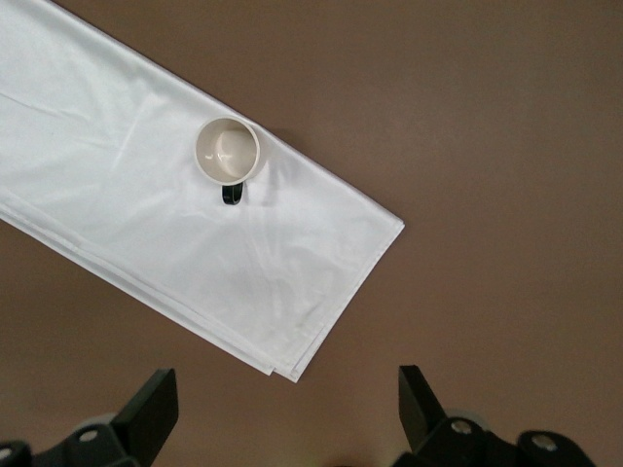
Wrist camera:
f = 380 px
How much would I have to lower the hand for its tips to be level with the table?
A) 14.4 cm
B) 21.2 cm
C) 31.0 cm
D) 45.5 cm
D) 45.5 cm
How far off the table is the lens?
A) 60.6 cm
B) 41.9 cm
A) 60.6 cm
